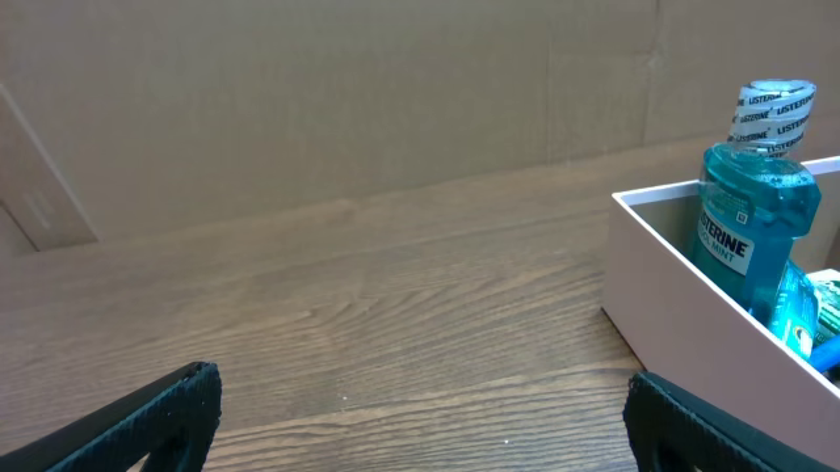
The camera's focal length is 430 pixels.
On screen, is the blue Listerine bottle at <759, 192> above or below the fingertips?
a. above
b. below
a
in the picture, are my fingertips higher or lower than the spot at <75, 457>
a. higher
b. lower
a
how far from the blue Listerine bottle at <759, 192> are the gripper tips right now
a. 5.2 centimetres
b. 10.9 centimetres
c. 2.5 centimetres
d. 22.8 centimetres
d
